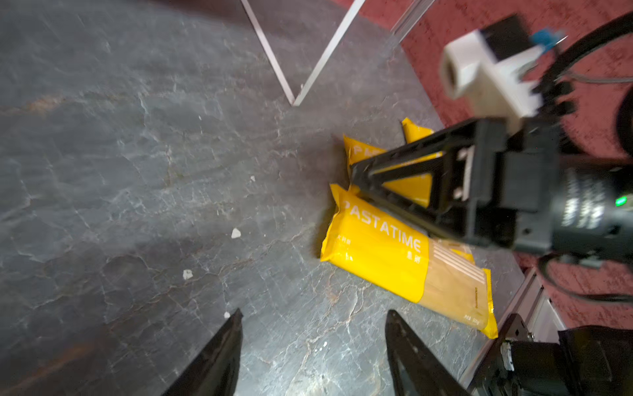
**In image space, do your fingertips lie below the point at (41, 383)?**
no

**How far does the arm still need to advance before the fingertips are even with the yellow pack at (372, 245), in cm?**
14.3 cm

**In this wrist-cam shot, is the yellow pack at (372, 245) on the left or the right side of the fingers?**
right

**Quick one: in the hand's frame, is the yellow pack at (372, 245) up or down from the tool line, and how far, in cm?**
down: 7.4 cm

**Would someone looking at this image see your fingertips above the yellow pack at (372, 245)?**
no

